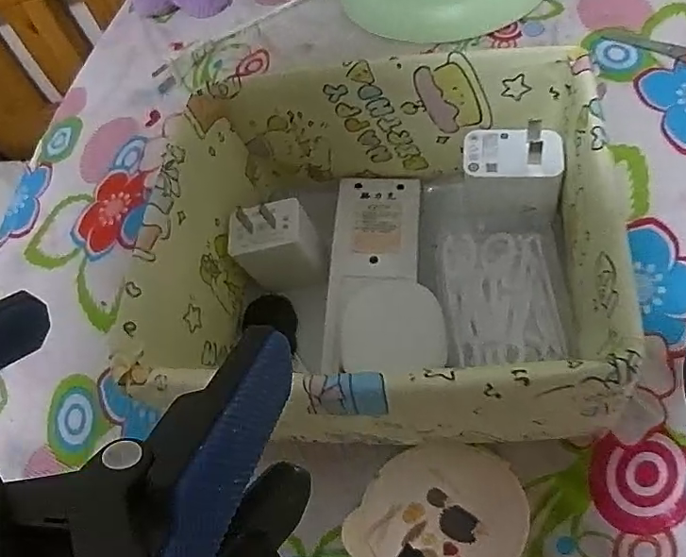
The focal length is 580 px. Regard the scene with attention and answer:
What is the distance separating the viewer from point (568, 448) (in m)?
0.25

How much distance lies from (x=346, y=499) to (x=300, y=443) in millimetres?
37

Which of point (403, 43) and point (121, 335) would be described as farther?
point (403, 43)

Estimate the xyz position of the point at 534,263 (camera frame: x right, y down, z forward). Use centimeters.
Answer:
(9.1, -0.6, 26.7)

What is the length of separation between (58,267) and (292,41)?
25.0 centimetres

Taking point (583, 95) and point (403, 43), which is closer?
point (583, 95)

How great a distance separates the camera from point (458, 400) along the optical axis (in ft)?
0.59

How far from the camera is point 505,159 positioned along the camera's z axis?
25.3 cm

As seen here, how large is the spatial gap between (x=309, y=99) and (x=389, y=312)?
0.355 feet

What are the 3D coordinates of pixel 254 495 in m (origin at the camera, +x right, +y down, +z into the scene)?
(-0.020, 0.044, 0.112)

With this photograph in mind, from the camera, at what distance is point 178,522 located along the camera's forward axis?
0.254 feet

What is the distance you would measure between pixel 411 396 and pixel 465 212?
147mm

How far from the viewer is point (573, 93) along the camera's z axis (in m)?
0.23

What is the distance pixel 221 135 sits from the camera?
292mm

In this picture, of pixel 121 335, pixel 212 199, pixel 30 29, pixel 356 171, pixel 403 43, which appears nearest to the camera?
pixel 121 335

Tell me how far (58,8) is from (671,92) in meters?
0.70

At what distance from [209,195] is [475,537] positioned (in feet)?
0.66

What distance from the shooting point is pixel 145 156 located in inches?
16.41

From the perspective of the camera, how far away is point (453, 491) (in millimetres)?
244

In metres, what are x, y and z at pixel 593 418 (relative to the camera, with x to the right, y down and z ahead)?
(0.094, 0.058, 0.209)

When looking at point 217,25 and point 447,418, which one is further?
point 217,25

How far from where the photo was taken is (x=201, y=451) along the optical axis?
86mm

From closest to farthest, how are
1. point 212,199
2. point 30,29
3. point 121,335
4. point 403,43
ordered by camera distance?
point 121,335 < point 212,199 < point 403,43 < point 30,29
